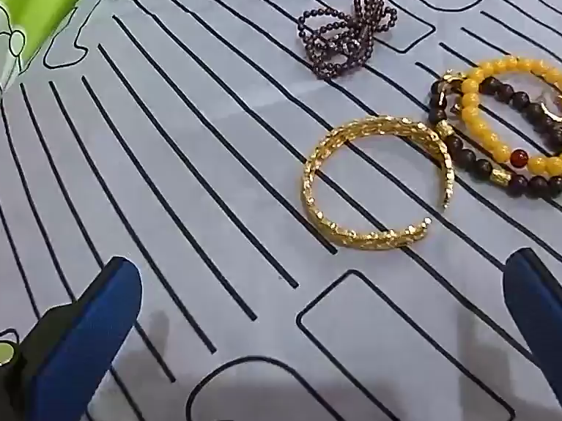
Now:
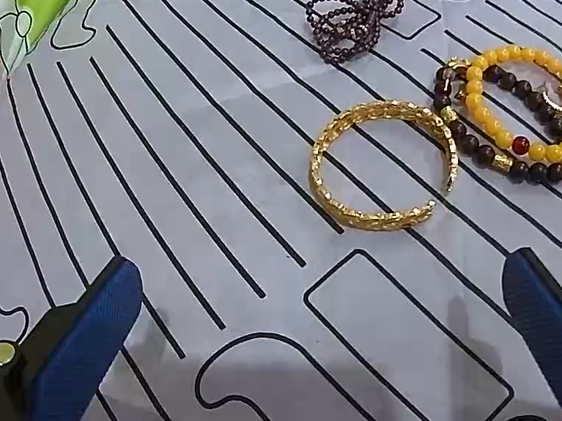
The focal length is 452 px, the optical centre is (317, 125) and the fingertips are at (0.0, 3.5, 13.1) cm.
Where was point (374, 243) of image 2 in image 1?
[368, 263]
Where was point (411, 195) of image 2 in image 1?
[406, 213]
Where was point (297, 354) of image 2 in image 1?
[290, 378]
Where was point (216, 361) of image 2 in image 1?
[207, 385]
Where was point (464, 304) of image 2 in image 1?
[462, 324]
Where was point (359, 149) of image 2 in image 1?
[352, 166]
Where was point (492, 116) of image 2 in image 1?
[489, 129]
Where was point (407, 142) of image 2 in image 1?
[402, 158]
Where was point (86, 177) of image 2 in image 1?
[77, 198]
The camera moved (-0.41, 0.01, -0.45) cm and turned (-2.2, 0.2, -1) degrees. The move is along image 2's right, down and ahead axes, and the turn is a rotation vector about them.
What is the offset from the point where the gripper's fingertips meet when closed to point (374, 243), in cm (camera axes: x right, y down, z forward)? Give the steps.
Same point in image 1: (368, 263)
Lens distortion: small
With the camera's turn undone = (368, 263) rotated by (2.2, -0.2, 1) degrees = (364, 245)
Parallax in x = 364 - 374 = -10 px
Pixels from centre = 364 - 317 = 47 px
Depth = (focal length * move right - pixels from centre * move ahead) / parallax = (452 * (-0.41) - 47 * (-0.45)) / (-10) = (-185.32 - (-21.15)) / (-10) = -164.17 / (-10) = 16.4 cm
Right of the camera = (x - centre x) * depth / focal length = (374 - 317) * 16.4 / 452 = 2.1 cm
Down from the camera = (y - centre y) * depth / focal length = (243 - 125) * 16.4 / 452 = 4.3 cm
Offset = (right, down, depth) - fingertips = (2.1, 4.3, 16.4) - (0.0, 3.5, 13.1) = (2.1, 0.8, 3.3) cm
If I closed now, would that point be between the fingertips? no
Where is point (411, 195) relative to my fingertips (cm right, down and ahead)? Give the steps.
Same point in image 1: (406, 213)
Lens distortion: small
With the camera's turn undone = (406, 213) rotated by (2.2, -0.2, 1) degrees = (402, 197)
Parallax in x = 402 - 411 = -9 px, too small to triangulate
Estimated depth ~ 17.0 cm
Right of the camera = (x - centre x) * depth / focal length = (411 - 317) * 17.0 / 452 = 3.5 cm
Down from the camera = (y - centre y) * depth / focal length = (195 - 125) * 17.0 / 452 = 2.6 cm
Offset = (right, down, depth) - fingertips = (3.5, 2.6, 17.0) - (0.0, 3.5, 13.1) = (3.5, -0.9, 3.9) cm
If I closed now, would that point be between the fingertips? no
